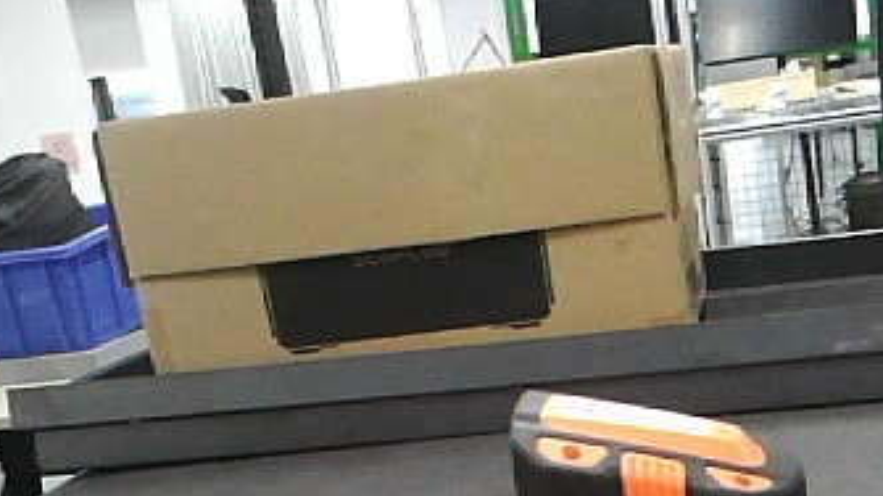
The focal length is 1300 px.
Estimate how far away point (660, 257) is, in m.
1.08
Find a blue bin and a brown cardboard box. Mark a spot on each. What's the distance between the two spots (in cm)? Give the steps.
Blue bin: at (32, 302), depth ≈ 189.0 cm
Brown cardboard box: at (491, 204), depth ≈ 108.1 cm
Gap across the image ≈ 72.4 cm
Depth gap = 189.0 − 108.1 = 80.9 cm
Total distance = √(gap across the image² + depth gap²) = √(72.4² + 80.9²) = 108.6 cm
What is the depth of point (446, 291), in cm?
111.1
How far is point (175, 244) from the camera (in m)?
1.12
